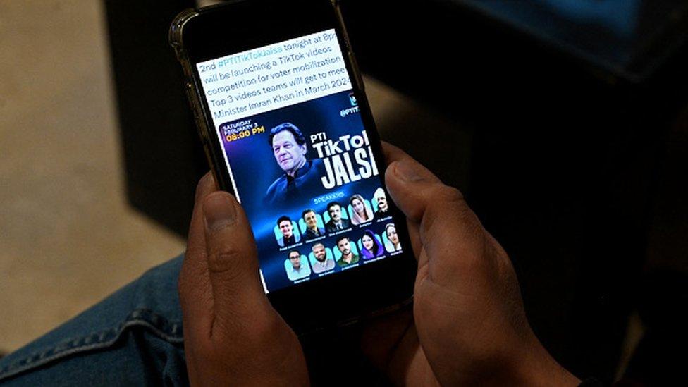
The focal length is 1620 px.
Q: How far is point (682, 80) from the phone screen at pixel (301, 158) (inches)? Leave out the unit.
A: 8.0
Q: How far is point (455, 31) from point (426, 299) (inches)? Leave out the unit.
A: 8.0
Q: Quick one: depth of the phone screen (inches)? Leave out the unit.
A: 25.9
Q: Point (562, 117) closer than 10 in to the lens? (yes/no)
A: no
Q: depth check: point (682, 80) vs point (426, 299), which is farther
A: point (682, 80)
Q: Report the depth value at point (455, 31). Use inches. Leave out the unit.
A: 30.7
